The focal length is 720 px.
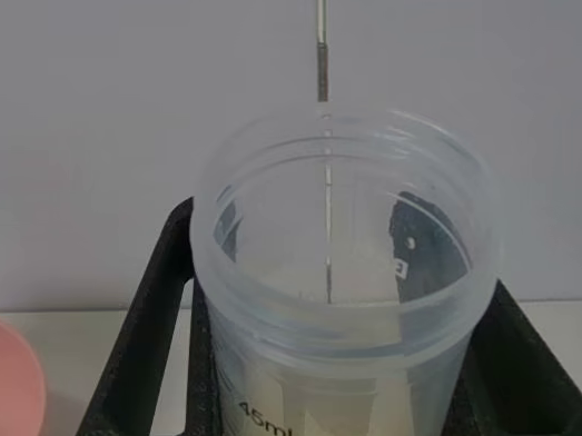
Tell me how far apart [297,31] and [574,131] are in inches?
6.41

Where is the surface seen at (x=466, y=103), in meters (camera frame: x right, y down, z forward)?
(0.092, -0.060, 0.386)

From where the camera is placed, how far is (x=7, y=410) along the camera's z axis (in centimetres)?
40.8

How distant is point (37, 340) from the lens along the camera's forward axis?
486 mm

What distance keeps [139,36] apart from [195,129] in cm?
6.1

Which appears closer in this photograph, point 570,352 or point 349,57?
point 349,57

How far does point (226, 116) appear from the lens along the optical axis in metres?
0.391

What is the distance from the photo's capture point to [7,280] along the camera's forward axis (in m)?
0.484

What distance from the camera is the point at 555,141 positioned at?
40.4 centimetres

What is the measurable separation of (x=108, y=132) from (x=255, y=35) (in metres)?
0.102

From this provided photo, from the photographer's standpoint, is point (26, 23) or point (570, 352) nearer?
point (26, 23)

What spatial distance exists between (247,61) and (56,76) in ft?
0.332

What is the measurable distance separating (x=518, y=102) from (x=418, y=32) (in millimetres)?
70

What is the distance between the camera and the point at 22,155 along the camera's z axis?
16.10 inches

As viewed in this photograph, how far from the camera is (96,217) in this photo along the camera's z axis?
0.442 m

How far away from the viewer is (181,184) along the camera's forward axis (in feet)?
1.390

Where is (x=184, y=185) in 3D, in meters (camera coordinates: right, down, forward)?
(-0.064, -0.019, 0.425)

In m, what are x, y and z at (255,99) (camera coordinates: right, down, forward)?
(-0.019, -0.063, 0.385)

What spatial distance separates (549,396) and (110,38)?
0.321 meters

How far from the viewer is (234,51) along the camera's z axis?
0.365 m
